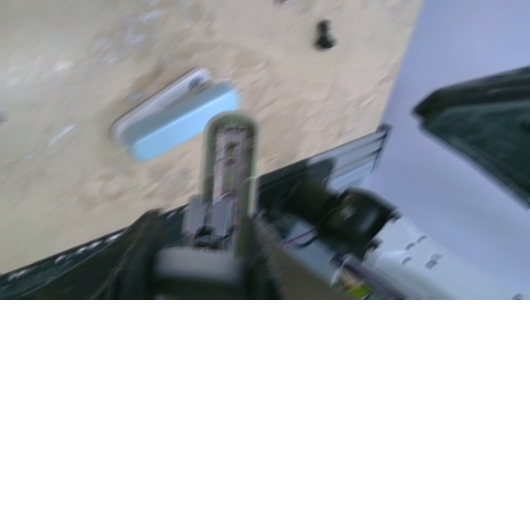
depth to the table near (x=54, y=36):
26.8 centimetres
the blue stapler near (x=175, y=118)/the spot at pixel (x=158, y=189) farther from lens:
The spot at pixel (x=158, y=189)
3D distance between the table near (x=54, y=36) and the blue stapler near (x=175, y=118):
11.0 centimetres
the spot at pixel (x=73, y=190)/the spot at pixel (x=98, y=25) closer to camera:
The spot at pixel (x=98, y=25)
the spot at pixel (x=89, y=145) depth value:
32.7 centimetres
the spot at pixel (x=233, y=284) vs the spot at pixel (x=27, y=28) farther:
The spot at pixel (x=27, y=28)
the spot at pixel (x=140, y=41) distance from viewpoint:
32.2 centimetres
